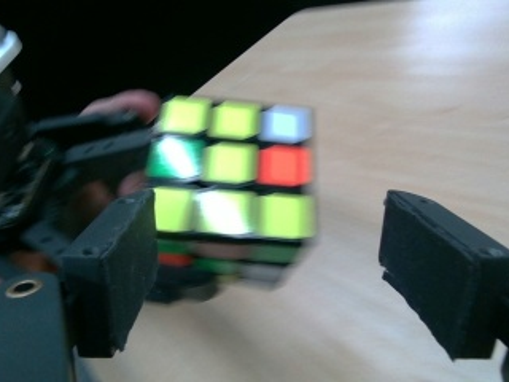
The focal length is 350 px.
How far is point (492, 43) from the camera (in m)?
0.345
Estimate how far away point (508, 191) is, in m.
0.226
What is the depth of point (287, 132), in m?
0.152
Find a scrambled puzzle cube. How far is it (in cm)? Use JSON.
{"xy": [228, 169], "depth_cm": 14.2}
